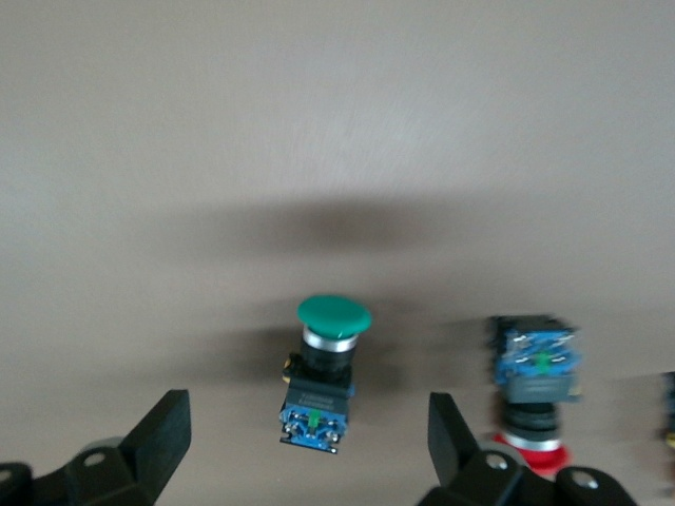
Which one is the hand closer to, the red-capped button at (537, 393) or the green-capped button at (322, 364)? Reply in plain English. Of the green-capped button at (322, 364) and the red-capped button at (537, 393), the fingertips are closer to the green-capped button.
